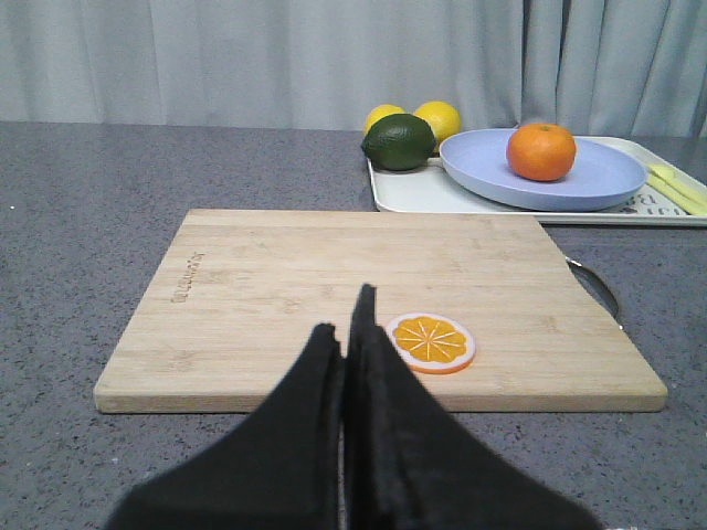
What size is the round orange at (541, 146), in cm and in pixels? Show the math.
Physical size ≈ 6.6 cm
Endpoints: (541, 123), (541, 180)
Size in pixels = 180 - 123 = 57 px
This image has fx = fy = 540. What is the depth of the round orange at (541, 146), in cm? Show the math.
Depth = focal length · physical size / size in pixels = 540 · 6.6 / 57 = 62.5 cm
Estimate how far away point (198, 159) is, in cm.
68.2
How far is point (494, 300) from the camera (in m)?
0.394
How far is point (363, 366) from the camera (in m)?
0.103
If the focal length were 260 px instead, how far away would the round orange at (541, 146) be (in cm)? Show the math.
Depth = focal length · physical size / size in pixels = 260 · 6.6 / 57 = 30.1 cm
